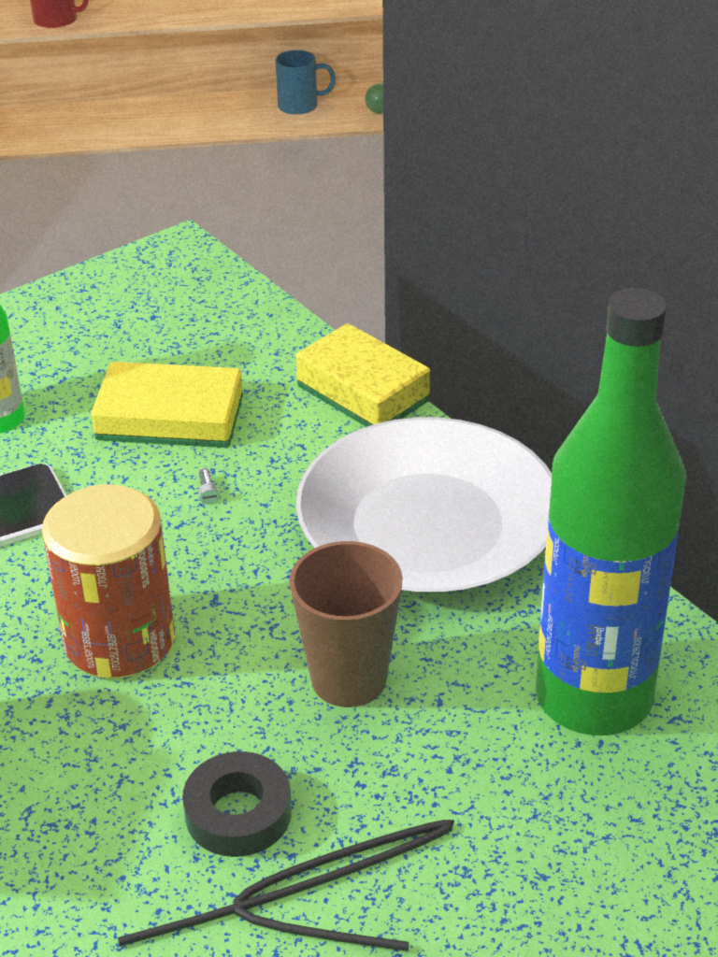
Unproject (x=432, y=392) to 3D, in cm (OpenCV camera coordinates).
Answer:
(7.7, -9.0, 176.0)

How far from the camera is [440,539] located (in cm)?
118.5

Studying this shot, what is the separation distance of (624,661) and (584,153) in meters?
0.548

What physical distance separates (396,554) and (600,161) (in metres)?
0.419

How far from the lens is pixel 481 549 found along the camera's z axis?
1176 mm

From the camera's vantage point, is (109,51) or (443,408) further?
(109,51)

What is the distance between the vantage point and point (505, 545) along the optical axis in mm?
1175

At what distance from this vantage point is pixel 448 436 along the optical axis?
1.250m

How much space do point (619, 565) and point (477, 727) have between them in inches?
6.52

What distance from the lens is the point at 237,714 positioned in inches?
42.09

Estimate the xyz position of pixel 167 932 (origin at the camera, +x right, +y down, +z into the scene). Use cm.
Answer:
(-10.8, 25.5, 94.3)

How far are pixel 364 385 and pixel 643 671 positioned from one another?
0.358 m

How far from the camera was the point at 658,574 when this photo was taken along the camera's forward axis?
0.972 metres

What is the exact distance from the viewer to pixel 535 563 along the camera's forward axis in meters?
1.171

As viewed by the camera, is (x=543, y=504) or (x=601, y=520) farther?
(x=543, y=504)

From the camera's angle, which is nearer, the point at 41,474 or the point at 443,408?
the point at 41,474

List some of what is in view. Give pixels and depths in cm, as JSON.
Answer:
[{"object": "sponge", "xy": [363, 377], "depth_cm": 128.4}]

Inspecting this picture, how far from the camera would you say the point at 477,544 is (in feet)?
3.875
